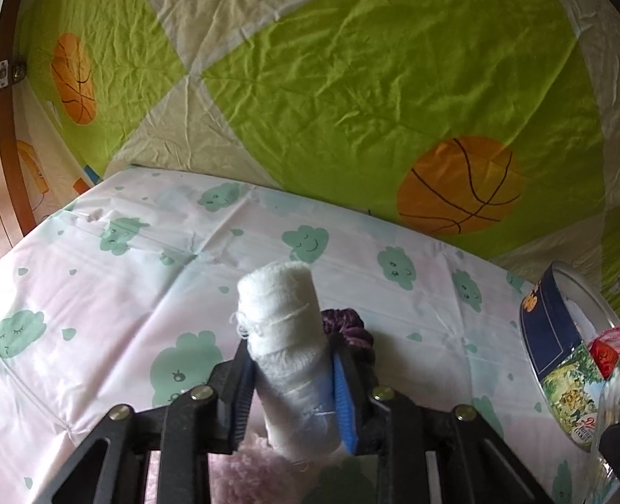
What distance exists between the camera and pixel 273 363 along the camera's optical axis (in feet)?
0.306

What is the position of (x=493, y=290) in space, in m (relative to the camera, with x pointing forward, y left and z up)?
(0.293, -0.234, -0.044)

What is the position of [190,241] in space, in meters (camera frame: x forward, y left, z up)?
(0.237, 0.109, 0.011)

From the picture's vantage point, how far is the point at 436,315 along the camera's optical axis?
9.11 inches

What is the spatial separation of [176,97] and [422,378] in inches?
14.28

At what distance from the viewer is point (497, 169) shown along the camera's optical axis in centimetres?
24.0

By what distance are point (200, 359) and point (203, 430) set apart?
97 millimetres

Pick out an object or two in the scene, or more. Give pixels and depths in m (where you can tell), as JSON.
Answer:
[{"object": "desk", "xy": [97, 287], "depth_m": 0.168}, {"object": "pink pom-pom", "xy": [251, 496], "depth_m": 0.077}, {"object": "white gauze roll", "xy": [283, 324], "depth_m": 0.095}, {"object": "purple scrunchie", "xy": [346, 328]}]

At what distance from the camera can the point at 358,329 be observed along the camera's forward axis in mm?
166

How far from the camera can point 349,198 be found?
31.9cm

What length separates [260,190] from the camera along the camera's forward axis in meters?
0.332

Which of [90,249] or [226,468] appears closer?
[226,468]

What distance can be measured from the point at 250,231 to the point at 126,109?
248mm

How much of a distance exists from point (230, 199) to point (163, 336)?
0.638 feet

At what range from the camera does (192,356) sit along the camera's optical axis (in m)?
0.150

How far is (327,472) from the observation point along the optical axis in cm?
11.3

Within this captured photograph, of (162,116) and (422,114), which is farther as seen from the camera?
(162,116)

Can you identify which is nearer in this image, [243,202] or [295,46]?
[295,46]
